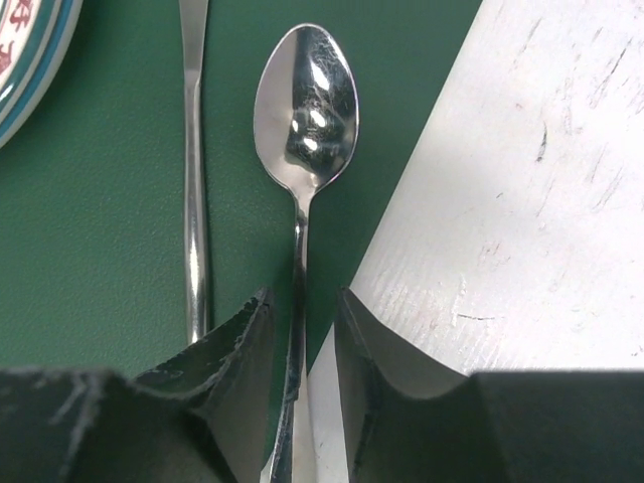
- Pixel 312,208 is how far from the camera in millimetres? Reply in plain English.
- Pixel 312,208 lies at roughly 161 mm from the camera.
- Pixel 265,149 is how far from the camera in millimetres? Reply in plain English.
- Pixel 265,149 lies at roughly 152 mm from the camera.
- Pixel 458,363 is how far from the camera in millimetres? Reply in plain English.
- Pixel 458,363 lies at roughly 164 mm from the camera.
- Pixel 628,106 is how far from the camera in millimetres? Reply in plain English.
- Pixel 628,106 lies at roughly 163 mm from the camera.
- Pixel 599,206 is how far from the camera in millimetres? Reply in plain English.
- Pixel 599,206 lies at roughly 164 mm from the camera.
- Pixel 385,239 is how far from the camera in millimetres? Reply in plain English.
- Pixel 385,239 lies at roughly 162 mm from the camera.
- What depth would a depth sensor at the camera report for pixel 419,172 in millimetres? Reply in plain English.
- From the lens, pixel 419,172 is about 161 mm away.
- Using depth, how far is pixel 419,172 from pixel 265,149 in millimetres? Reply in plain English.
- The direct distance between pixel 419,172 and pixel 265,149 works out to 57 mm.
